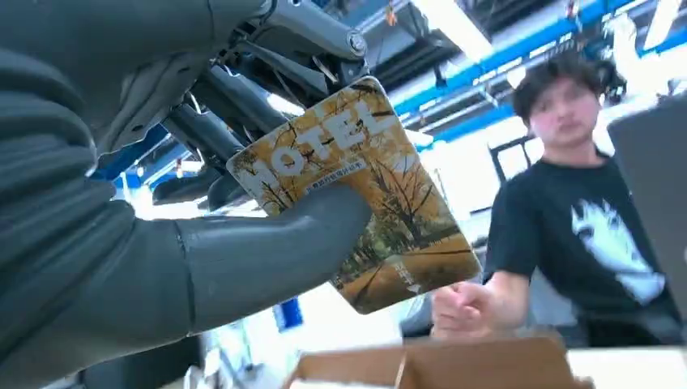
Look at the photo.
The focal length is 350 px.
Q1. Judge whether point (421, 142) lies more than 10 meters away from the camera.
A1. no

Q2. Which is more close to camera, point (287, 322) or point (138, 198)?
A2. point (287, 322)

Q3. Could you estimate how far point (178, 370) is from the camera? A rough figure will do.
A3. 0.9 meters

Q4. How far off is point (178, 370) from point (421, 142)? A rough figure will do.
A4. 4.7 meters

